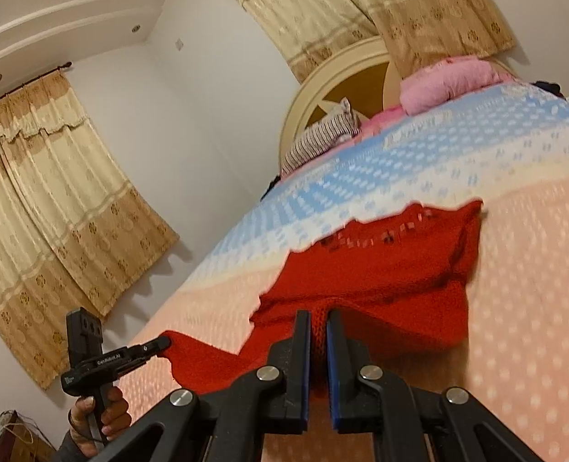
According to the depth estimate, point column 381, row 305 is 1.1 ft from the camera.
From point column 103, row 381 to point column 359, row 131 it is 5.7 ft.
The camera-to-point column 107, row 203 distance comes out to 5.7 ft.
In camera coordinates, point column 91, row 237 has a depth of 5.2 ft.
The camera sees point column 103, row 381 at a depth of 0.9 ft.
